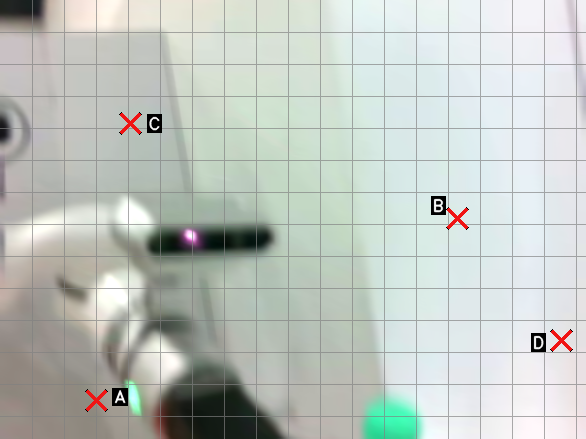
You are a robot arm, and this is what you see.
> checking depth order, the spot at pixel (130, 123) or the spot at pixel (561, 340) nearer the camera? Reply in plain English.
The spot at pixel (561, 340) sits closer.
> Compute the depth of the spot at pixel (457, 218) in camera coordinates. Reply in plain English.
About 0.8 meters.
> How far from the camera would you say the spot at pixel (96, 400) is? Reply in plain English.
I'd say 2.1 meters.
